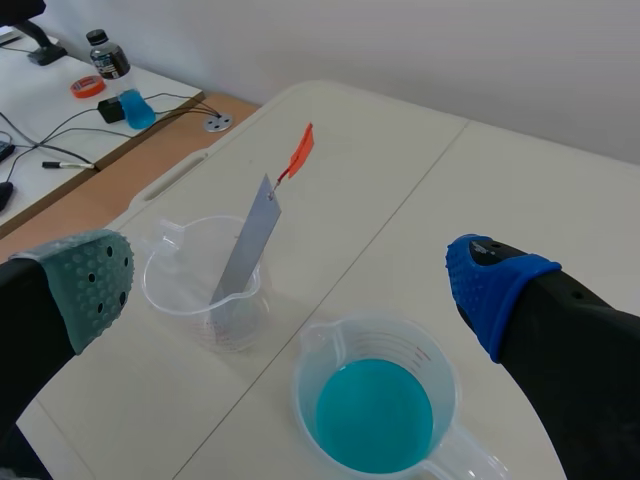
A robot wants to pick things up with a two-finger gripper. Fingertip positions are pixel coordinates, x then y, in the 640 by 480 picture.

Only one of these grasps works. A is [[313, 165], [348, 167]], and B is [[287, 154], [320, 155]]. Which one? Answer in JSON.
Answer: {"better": "B", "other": "misses"}

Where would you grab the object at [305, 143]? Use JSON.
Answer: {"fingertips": [[291, 152], [318, 156]]}

